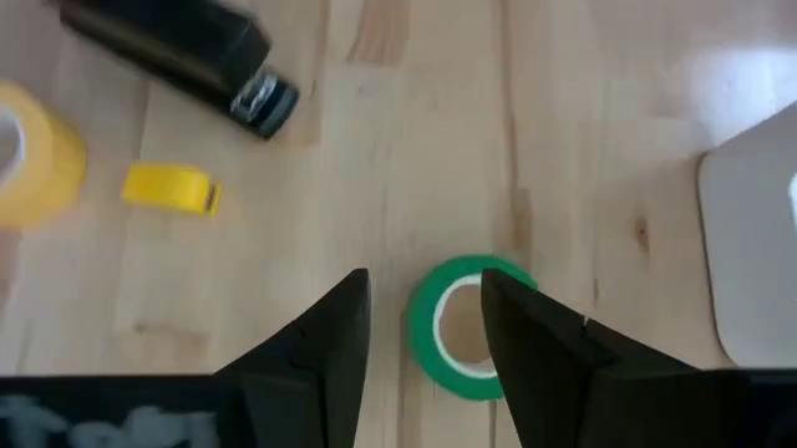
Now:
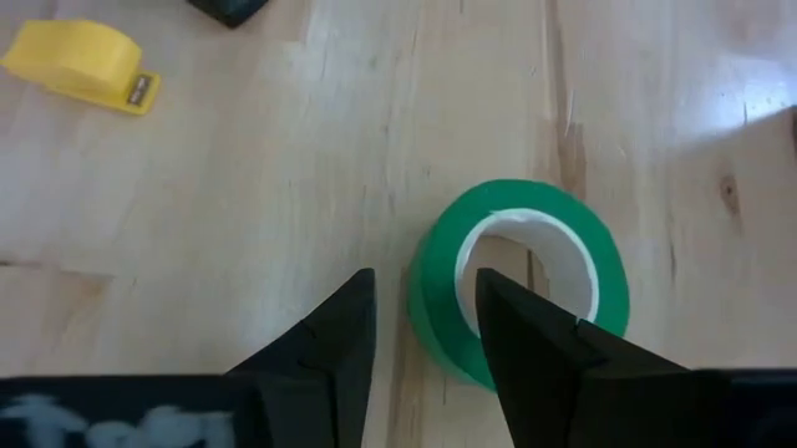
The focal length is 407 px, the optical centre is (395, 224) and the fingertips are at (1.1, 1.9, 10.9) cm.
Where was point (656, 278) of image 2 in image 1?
[583, 307]
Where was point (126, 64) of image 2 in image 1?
[201, 191]
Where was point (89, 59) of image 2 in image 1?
[179, 193]
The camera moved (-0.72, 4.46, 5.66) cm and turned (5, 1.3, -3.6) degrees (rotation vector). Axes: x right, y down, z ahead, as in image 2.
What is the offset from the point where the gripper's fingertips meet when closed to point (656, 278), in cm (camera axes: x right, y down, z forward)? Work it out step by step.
Same point in image 1: (583, 307)
Lens distortion: small
With the camera's turn undone = (583, 307) rotated by (-5, -1.3, 3.6) degrees = (569, 355)
Disparity in x = 569 - 656 = -87 px
Pixels from centre = 569 - 395 = 174 px
Depth = (focal length * move right - pixels from centre * move ahead) / disparity = (407 * (-0.72) - 174 * 5.66) / (-87) = (-293.04 - 984.84) / (-87) = -1277.88 / (-87) = 14.7 cm
Right of the camera: about 9.6 cm
Down from the camera: about 2.0 cm
From the fingertips = (right, down, depth) - fingertips = (9.6, 2.0, 14.7) - (1.1, 1.9, 10.9) = (8.5, 0.1, 3.8) cm
Would the fingertips close on that exact spot? no
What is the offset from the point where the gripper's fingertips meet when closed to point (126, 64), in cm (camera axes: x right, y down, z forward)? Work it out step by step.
Same point in image 1: (201, 191)
Lens distortion: small
With the camera's turn undone = (201, 191) rotated by (-5, -1.3, 3.6) degrees = (192, 214)
Disparity in y = 214 - 64 = 150 px
Pixels from centre = 214 - 224 = -10 px
Depth = (focal length * move down - pixels from centre * move ahead) / disparity = (407 * 4.46 - (-10) * 5.66) / 150 = (1815.22 - (-56.6)) / 150 = 1871.82 / 150 = 12.5 cm
Right of the camera: about -8.4 cm
Down from the camera: about -5.0 cm
From the fingertips = (right, down, depth) - fingertips = (-8.4, -5.0, 12.5) - (1.1, 1.9, 10.9) = (-9.5, -6.9, 1.6) cm
Would the fingertips close on that exact spot? no
